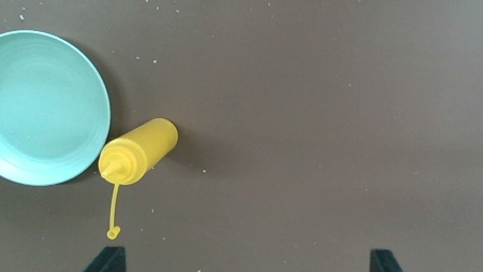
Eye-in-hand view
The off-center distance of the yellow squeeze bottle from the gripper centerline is 13 cm left.
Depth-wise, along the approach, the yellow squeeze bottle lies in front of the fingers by 25 cm.
